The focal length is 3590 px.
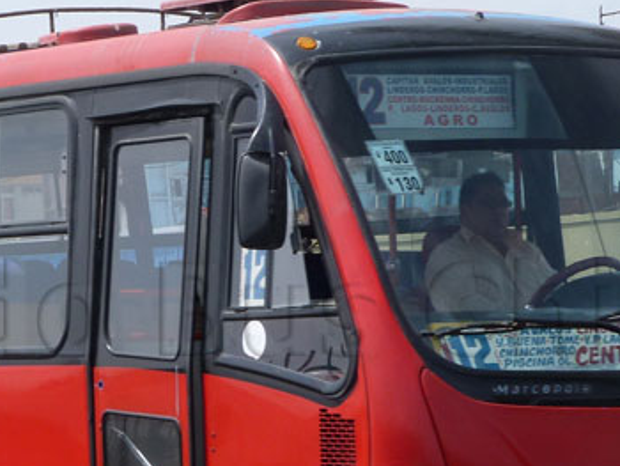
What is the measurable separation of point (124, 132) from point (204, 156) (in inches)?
29.8

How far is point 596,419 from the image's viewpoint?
41.0 feet

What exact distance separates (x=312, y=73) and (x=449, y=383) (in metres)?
1.49

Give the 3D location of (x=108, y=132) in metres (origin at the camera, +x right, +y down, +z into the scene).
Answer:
(-0.82, -0.41, 14.70)

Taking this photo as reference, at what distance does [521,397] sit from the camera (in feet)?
40.7

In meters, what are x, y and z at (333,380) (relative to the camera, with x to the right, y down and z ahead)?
(0.08, 0.52, 12.73)

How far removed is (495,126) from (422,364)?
125 centimetres

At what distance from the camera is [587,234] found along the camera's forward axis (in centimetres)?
1308

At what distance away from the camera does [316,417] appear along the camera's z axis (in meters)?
12.8

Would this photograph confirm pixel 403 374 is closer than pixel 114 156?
Yes

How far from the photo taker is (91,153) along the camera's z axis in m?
14.7

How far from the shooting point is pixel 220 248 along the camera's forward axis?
13.7 meters

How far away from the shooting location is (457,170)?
513 inches

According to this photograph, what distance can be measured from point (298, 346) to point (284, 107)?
0.90 metres

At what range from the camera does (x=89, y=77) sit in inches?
585

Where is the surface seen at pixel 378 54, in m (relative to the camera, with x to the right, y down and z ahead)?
(0.25, -0.66, 13.33)

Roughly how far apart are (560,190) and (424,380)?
1.21 m

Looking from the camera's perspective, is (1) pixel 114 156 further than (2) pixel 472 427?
Yes

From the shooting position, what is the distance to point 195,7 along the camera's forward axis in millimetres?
15097

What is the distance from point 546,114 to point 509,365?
4.31 ft
